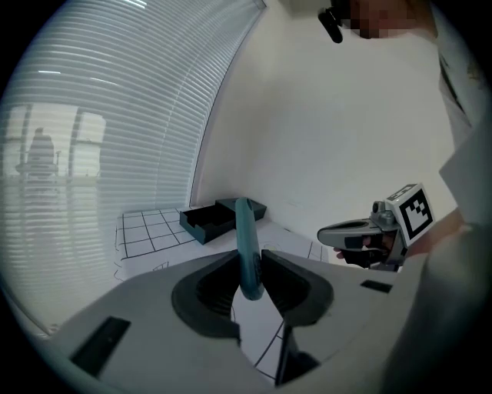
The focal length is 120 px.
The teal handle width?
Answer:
Somewhere near 0.8 in.
